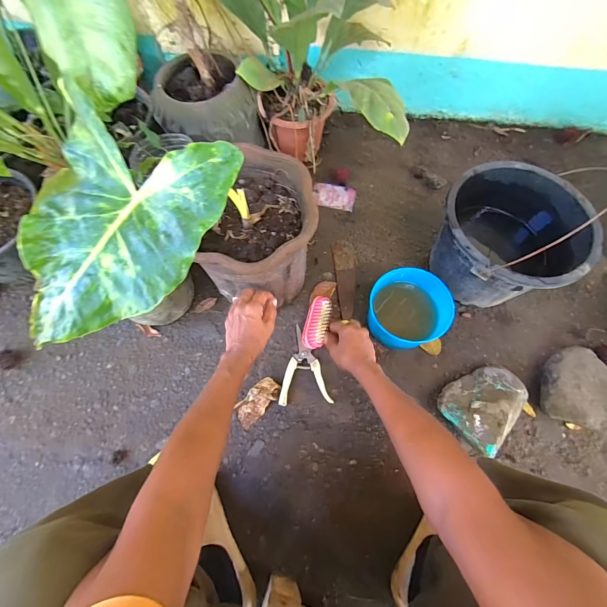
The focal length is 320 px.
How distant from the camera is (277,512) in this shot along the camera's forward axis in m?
0.598

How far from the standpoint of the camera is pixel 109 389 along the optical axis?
0.689 meters

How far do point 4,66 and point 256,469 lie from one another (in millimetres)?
760

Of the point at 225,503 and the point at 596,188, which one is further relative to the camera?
the point at 596,188

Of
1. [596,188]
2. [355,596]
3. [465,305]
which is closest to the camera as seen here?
[355,596]

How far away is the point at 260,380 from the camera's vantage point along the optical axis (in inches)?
26.80

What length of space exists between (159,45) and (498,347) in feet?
3.590

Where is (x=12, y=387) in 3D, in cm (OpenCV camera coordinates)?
(-63.2, 18.2, 69.3)

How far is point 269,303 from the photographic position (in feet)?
1.811

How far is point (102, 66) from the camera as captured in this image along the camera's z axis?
0.270m

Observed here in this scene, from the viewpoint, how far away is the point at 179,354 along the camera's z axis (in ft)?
2.355

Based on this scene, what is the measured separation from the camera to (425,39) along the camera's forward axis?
0.783m

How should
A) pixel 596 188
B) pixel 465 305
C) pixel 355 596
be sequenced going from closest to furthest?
pixel 355 596
pixel 465 305
pixel 596 188

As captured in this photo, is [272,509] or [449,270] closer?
[272,509]

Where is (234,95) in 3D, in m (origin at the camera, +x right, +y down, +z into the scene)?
(-0.150, -0.454, 0.695)

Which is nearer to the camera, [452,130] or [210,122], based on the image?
[210,122]

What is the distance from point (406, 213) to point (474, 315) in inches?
12.32

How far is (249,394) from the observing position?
2.223ft

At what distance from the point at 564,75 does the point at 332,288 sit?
32.56 inches

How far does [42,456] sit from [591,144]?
160.7 cm

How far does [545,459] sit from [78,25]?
946 mm

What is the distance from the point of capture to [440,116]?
3.152ft

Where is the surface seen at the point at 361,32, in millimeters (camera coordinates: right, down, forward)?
(141, -660, 776)
